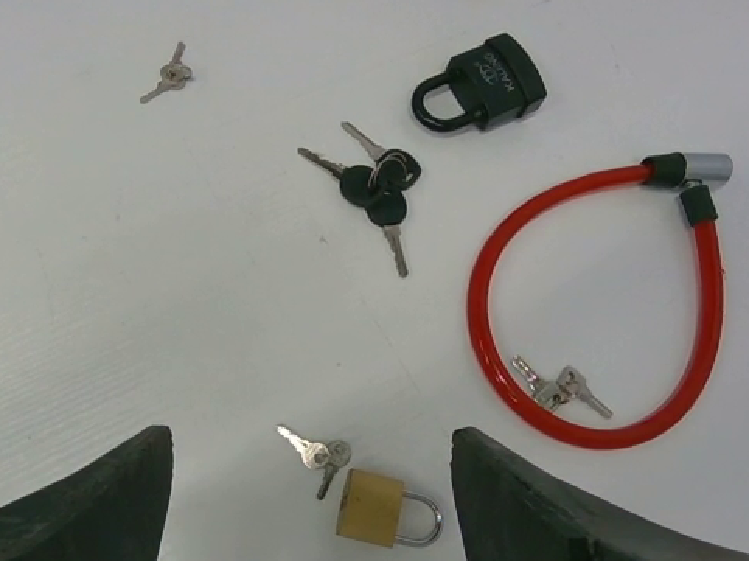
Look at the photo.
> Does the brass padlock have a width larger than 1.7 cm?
Yes
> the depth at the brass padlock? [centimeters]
32.9 cm
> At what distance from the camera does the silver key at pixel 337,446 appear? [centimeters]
34.5 cm
